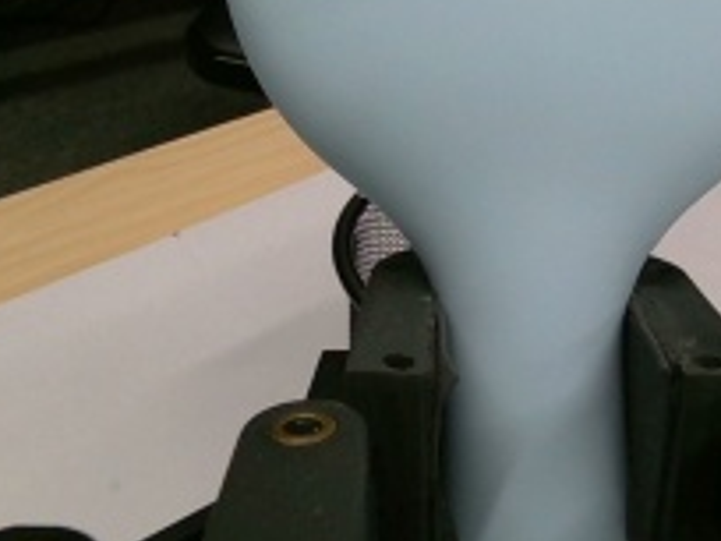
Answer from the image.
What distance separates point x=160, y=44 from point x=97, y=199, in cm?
155 cm.
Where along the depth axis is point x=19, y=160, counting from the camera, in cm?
152 cm.
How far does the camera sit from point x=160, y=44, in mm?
1867 mm.
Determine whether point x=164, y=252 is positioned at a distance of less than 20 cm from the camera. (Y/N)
N.
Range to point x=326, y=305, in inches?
13 in.
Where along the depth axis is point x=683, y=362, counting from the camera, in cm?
8 cm.
